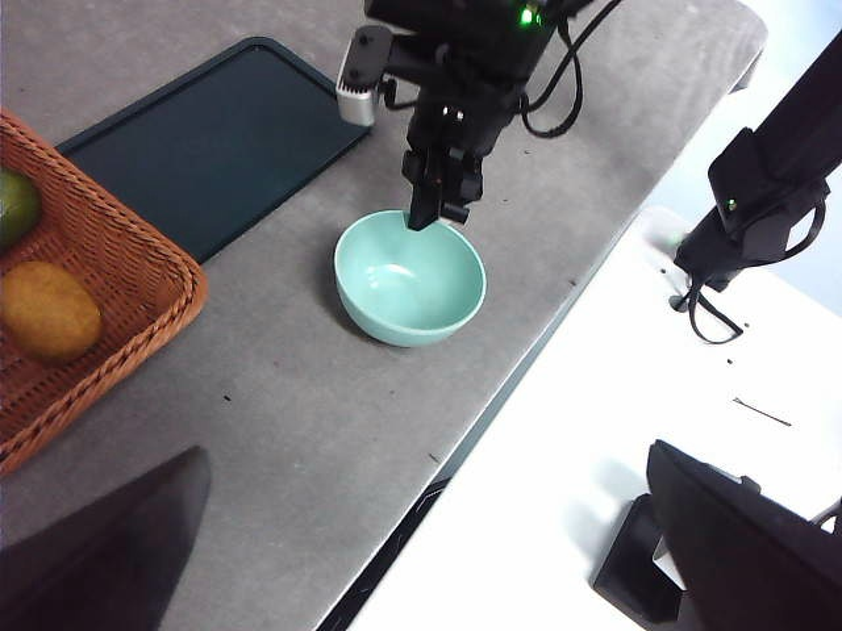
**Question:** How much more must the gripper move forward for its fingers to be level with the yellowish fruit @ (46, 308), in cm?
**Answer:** 25.8 cm

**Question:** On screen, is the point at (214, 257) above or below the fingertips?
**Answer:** above

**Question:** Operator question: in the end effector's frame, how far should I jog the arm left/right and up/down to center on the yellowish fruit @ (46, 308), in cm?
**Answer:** left 24.8 cm, down 5.9 cm

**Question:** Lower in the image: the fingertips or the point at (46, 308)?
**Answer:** the fingertips

